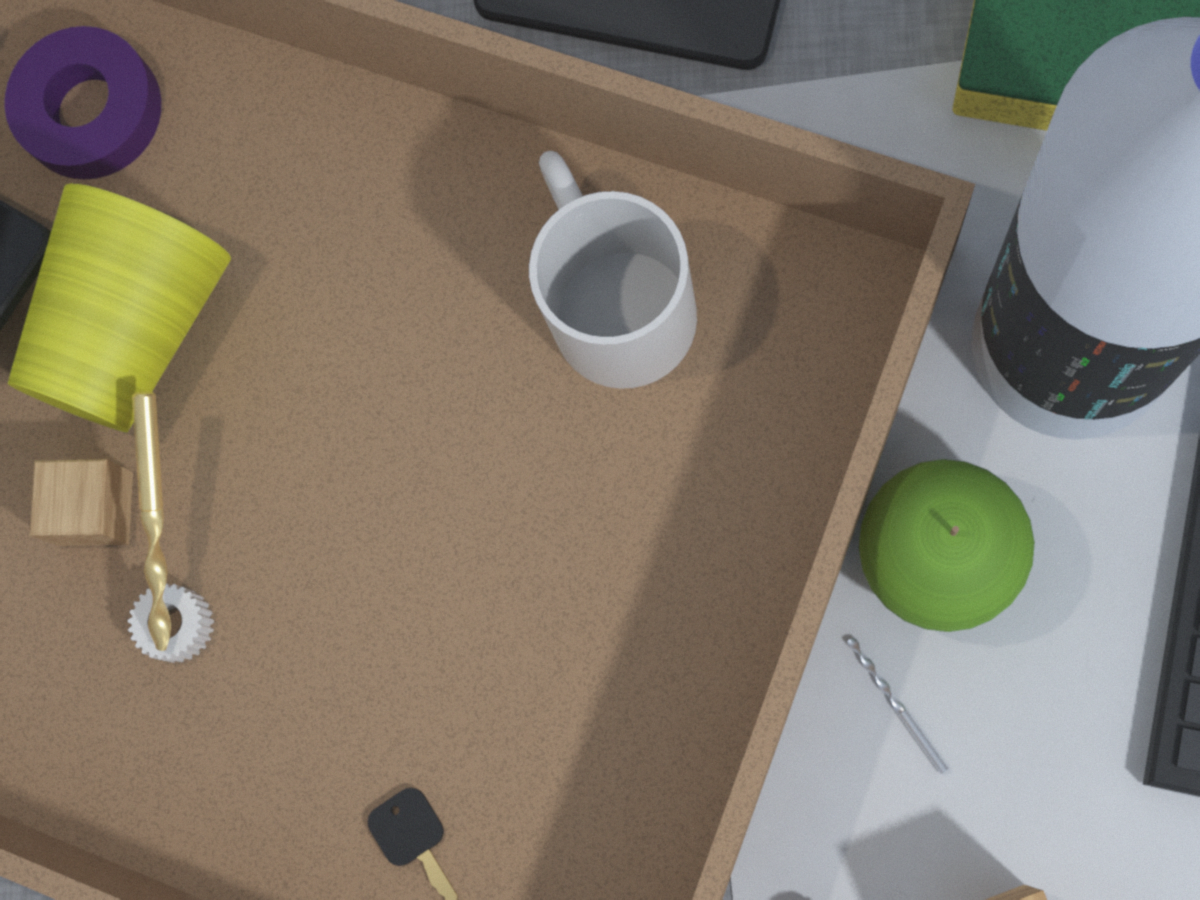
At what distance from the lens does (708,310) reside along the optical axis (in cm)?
78.4

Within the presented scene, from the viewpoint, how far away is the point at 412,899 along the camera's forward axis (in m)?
0.745

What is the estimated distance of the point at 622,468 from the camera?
773 mm

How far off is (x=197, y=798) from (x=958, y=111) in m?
0.460

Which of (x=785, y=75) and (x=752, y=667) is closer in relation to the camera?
(x=752, y=667)

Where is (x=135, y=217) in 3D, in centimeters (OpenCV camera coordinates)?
(-19.9, -9.9, 74.0)

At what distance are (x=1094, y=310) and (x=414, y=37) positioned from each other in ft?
1.085

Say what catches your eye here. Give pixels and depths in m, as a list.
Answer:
- cup (111, 304): 0.740 m
- block (81, 502): 0.761 m

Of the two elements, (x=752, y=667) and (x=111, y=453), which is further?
(x=111, y=453)

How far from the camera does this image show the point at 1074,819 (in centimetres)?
72.6

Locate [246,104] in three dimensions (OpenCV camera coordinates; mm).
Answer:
(-169, -165, 828)

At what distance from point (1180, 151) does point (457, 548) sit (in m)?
0.382

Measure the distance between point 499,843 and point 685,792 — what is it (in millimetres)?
83

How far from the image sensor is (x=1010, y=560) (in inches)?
27.30

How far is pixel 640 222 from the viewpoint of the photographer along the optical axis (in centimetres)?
74.1

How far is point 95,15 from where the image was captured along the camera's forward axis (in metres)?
0.846

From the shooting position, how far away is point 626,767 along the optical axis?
29.40 inches
